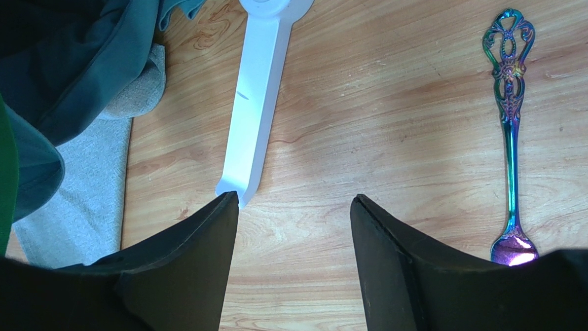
[request] Camera-wise, the spot at (333,196) or the spot at (577,204), which is closer?
[reply] spot at (577,204)
[request] Camera-wise, the spot at (251,275) or the slim iridescent metal fork at (510,133), which is closer?
[reply] slim iridescent metal fork at (510,133)
[request] Camera-wise, the spot at (53,166) or the spot at (171,114), which is closer?
[reply] spot at (53,166)
